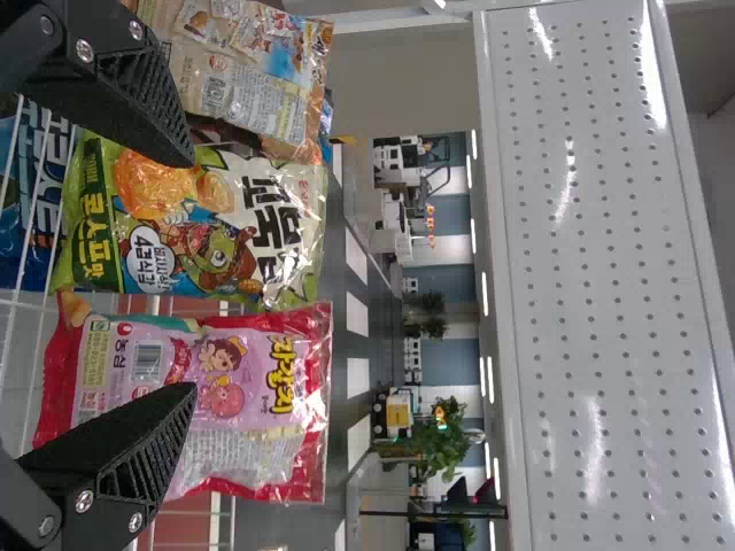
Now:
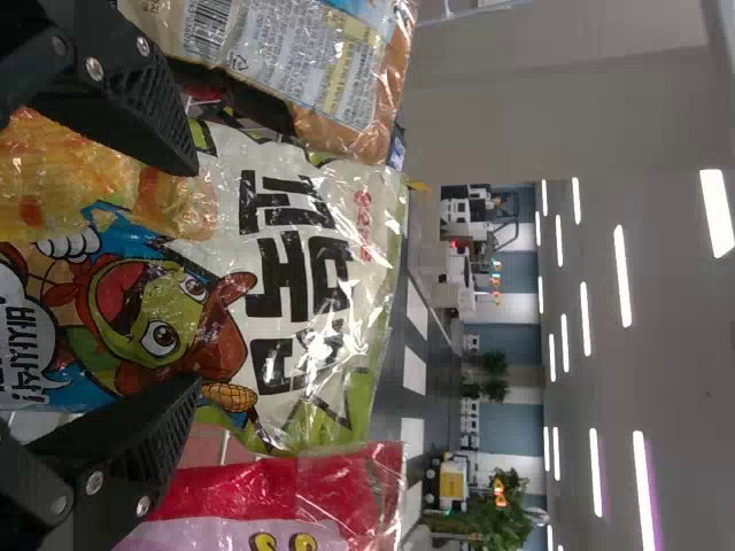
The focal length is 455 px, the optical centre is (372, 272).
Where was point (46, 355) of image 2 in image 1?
[170, 268]
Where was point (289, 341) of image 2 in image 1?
[274, 258]
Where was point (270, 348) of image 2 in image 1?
[266, 261]
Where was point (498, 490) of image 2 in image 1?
[440, 416]
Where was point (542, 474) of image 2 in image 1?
[479, 400]
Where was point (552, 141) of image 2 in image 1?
[465, 98]
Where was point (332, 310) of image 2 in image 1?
[293, 242]
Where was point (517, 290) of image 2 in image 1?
[451, 233]
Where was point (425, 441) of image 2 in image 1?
[371, 379]
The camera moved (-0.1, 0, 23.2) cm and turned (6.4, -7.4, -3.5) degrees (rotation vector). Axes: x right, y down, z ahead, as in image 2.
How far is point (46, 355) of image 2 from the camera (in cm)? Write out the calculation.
In image 1: (170, 268)
Lens distortion: small
Without the rotation = (170, 268) rotated by (-6.4, 7.4, 3.5) degrees = (235, 308)
Disparity in x = 235 − 46 = 189 px
Pixels from centre = 235 − 372 = -137 px
Depth = (focal length × move right − pixels from centre × move ahead) ÷ disparity = (455 × (-0.1) − (-137) × 23.2) ÷ 189 = (-45.5 − (-3178.4)) ÷ 189 = 3132.9 ÷ 189 = 16.6 cm
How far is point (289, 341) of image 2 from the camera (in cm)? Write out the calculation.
In image 1: (274, 258)
Lens distortion: small
Without the rotation = (274, 258) rotated by (-6.4, 7.4, 3.5) degrees = (334, 305)
Disparity in x = 334 − 289 = 45 px
Pixels from centre = 334 − 372 = -38 px
Depth = (focal length × move right − pixels from centre × move ahead) ÷ disparity = (455 × (-0.1) − (-38) × 23.2) ÷ 45 = (-45.5 − (-881.6)) ÷ 45 = 836.1 ÷ 45 = 18.6 cm
